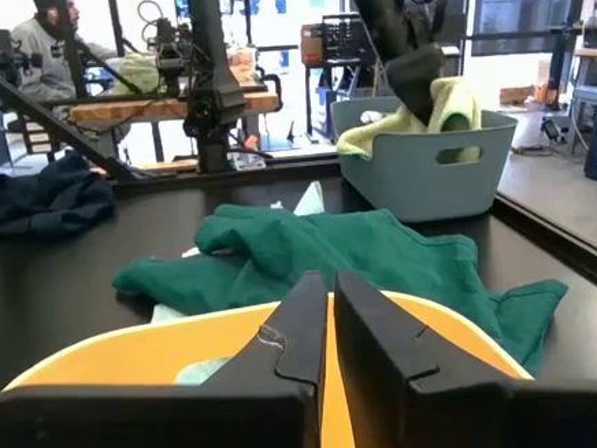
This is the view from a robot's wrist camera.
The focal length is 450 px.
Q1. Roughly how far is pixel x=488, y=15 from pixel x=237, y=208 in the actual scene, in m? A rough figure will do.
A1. It's about 4.73 m.

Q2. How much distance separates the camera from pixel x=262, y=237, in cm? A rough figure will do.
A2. Looks like 36 cm.

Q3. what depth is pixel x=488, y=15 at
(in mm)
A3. I'd say 4292 mm.

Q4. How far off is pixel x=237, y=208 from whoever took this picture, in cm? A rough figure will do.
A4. Roughly 45 cm from the viewpoint.

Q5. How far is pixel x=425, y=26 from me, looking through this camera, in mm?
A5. Estimated at 544 mm.

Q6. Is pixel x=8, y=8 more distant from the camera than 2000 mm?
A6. Yes

